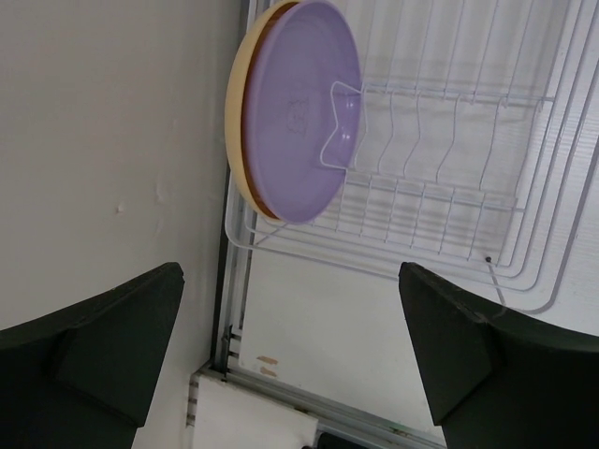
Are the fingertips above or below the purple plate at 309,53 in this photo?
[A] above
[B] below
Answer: B
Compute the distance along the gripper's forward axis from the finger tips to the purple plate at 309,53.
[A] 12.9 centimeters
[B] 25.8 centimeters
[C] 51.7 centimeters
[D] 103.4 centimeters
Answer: B
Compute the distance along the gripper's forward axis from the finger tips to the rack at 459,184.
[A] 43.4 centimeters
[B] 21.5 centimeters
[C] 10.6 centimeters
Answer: B
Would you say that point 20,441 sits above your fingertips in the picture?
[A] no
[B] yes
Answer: A
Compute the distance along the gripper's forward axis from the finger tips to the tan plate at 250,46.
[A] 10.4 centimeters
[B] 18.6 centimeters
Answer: B
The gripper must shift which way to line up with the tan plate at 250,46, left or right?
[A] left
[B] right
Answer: A
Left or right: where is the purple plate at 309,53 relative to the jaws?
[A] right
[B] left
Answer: A
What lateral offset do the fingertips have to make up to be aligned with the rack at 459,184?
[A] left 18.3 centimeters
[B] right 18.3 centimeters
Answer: B
